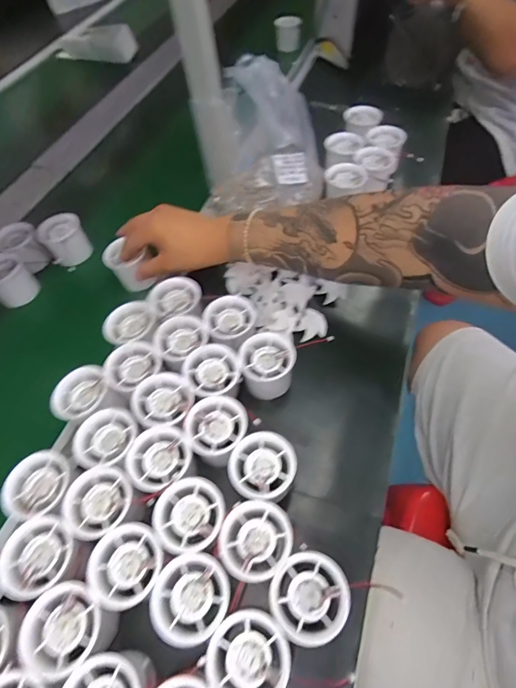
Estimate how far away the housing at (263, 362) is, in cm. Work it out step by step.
Edge pixels: (267, 332), (267, 400)
Real size ≈ 7.5 cm
Apparent size = 400 − 332 = 68 px
Focal length ≈ 390 px
Distance from the camera = focal length × real size / apparent size = 390 × 7.5 / 68 = 43.0 cm
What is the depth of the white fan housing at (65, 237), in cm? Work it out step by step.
Edge pixels: (52, 216), (76, 266)
Real size ≈ 8.1 cm
Apparent size = √((76 − 52)² + (266 − 216)²) = 55 px
Distance from the camera = focal length × real size / apparent size = 390 × 8.1 / 55 = 57.4 cm
